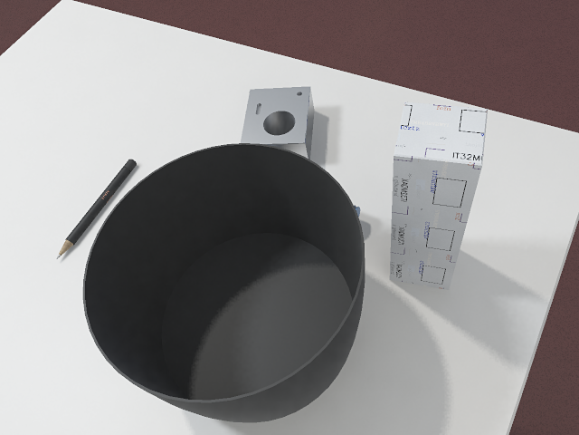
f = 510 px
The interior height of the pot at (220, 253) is 4.4 inches.
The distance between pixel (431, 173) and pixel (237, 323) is 8.3 inches.
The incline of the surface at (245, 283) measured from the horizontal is 0°.
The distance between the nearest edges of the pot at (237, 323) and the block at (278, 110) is 2.8 inches.
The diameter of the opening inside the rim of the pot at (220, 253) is 7.1 inches.
